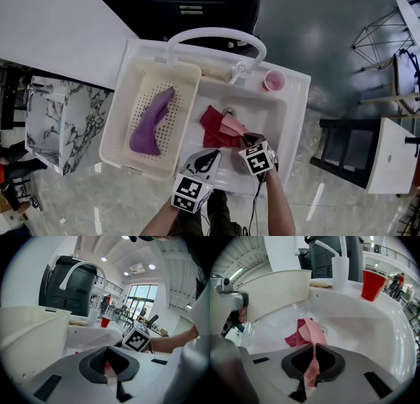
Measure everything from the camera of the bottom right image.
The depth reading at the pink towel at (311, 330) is 0.126 m.
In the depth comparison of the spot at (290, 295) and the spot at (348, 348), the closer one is the spot at (348, 348).
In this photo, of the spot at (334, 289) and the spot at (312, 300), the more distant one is the spot at (312, 300).
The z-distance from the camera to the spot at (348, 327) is 0.171 m.
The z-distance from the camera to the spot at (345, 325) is 0.179 m.
